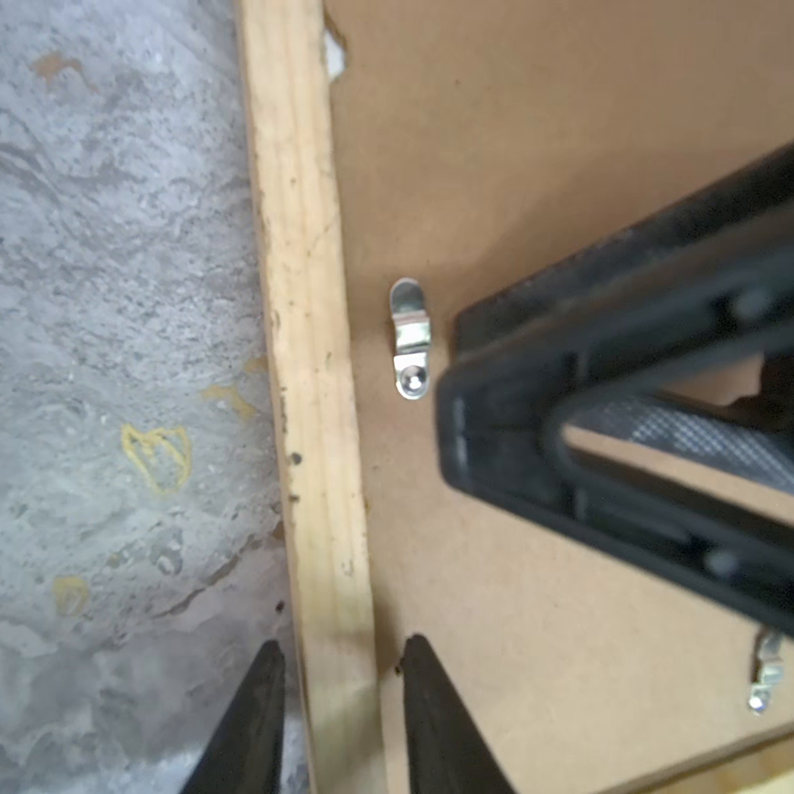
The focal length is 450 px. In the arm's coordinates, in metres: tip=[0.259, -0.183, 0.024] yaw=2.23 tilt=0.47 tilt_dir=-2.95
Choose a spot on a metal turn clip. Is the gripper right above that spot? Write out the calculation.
Metal turn clip: at (409, 339)
Where the gripper would land: (339, 668)
Offset right in the image: about 0.016 m
Offset up in the image: about 0.065 m
Image right, in the arm's axes = (cos(yaw), sin(yaw)) = (cos(2.23), sin(2.23)) = (-0.612, 0.790)
Image up, in the arm's axes = (-sin(yaw), cos(yaw)) = (-0.790, -0.612)
Move = offset right * image right + offset up * image up = 0.016 * (-0.612, 0.790) + 0.065 * (-0.790, -0.612) = (-0.061, -0.027) m
New position = tip + move = (0.259, -0.183) + (-0.061, -0.027) = (0.198, -0.210) m
Distance to move = sqrt((-0.061)^2 + (-0.027)^2) = 0.067 m
Lined up (within 0.02 m)? 0.067 >= 0.02, so no
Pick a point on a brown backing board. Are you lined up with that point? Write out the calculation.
Brown backing board: at (579, 173)
Where the gripper would land: (339, 668)
Offset right in the image: about 0.059 m
Offset up in the image: about 0.102 m
Image right, in the arm's axes = (cos(yaw), sin(yaw)) = (cos(2.23), sin(2.23)) = (-0.612, 0.790)
Image up, in the arm's axes = (-sin(yaw), cos(yaw)) = (-0.790, -0.612)
Move = offset right * image right + offset up * image up = 0.059 * (-0.612, 0.790) + 0.102 * (-0.790, -0.612) = (-0.117, -0.016) m
New position = tip + move = (0.259, -0.183) + (-0.117, -0.016) = (0.142, -0.199) m
Distance to move = sqrt((-0.117)^2 + (-0.016)^2) = 0.118 m
Lined up (within 0.02 m)? 0.118 >= 0.02, so no
